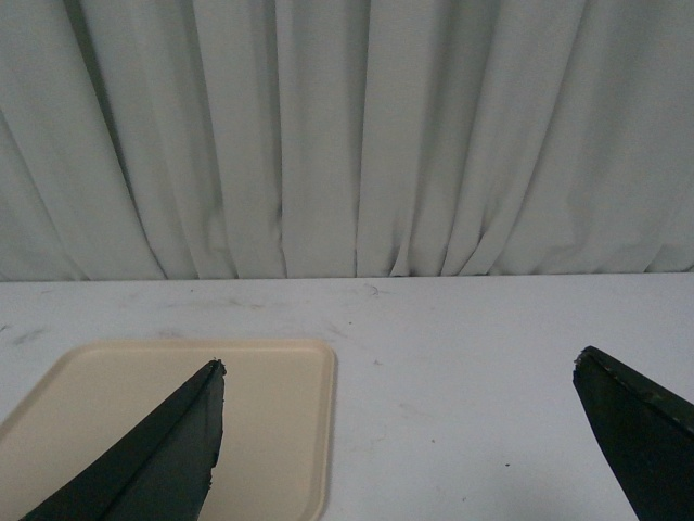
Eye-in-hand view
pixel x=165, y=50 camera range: 442 mm
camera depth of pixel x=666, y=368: 469 mm
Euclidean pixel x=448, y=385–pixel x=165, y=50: 456 mm
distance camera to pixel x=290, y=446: 387 mm
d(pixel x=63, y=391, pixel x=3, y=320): 206 mm
